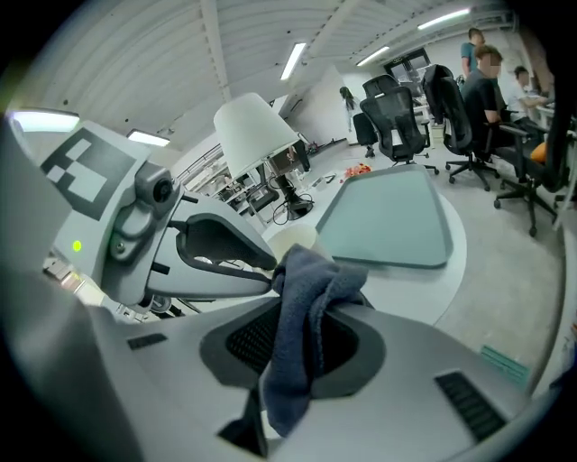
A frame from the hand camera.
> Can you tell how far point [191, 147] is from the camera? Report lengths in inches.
119 inches
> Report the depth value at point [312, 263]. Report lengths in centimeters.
11 centimeters
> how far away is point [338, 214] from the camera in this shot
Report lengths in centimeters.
31 centimeters
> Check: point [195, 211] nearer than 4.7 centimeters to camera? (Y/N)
N
